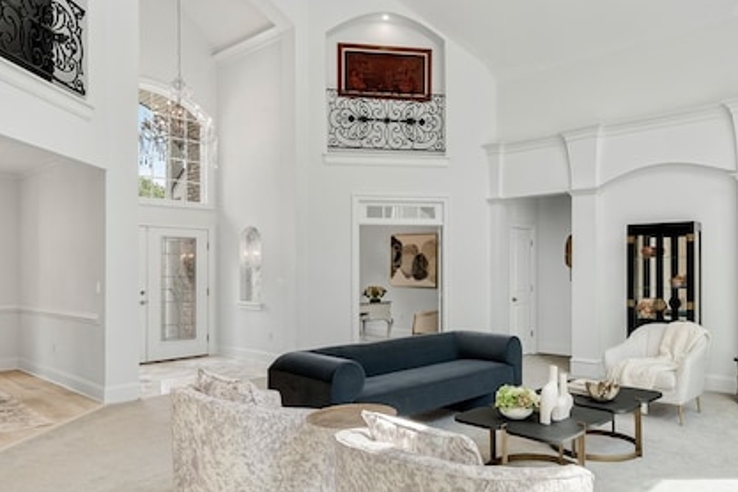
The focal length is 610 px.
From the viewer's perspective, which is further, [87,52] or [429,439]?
[87,52]

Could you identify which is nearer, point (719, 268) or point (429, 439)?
point (429, 439)

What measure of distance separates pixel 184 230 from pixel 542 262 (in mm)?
5766

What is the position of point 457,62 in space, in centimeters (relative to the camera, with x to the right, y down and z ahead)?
(135, -277, 915)

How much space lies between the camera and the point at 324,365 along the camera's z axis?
4687 millimetres

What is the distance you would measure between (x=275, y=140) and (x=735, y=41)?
620cm

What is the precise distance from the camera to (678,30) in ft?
23.4

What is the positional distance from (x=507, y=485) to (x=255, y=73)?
8.82 metres

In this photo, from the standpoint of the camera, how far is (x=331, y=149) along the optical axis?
8.84 metres

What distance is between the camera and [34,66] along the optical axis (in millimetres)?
5726

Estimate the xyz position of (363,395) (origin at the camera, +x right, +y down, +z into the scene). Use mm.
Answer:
(-32, 1177, 4773)

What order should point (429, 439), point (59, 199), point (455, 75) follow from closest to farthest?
point (429, 439)
point (59, 199)
point (455, 75)

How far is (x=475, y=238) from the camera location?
901 centimetres

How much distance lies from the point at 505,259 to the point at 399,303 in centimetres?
354

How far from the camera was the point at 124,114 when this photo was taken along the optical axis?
22.6 ft

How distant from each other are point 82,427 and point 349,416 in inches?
146

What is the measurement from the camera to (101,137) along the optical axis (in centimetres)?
661

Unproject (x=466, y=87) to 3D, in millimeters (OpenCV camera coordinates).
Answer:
(1489, -2397, 9137)

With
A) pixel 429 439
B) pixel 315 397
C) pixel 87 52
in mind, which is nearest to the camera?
pixel 429 439

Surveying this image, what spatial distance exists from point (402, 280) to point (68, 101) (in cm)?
711

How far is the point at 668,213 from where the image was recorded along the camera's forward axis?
7.15m

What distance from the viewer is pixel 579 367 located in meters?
7.93

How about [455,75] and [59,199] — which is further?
[455,75]
